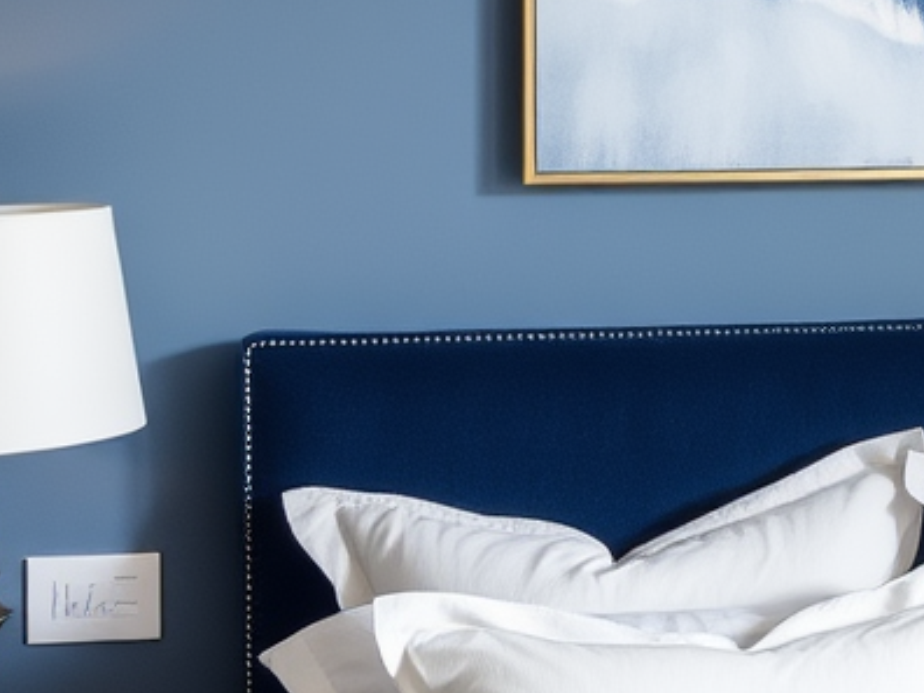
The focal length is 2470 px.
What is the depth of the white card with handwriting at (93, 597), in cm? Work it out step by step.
Endpoints: (25, 601), (161, 595)
True size ≈ 16.8 cm
Size in pixels = √((161 - 25)² + (601 - 595)²) = 136 px
Distance = focal length × true size / size in pixels = 2470 × 16.8 / 136 = 305.1 cm
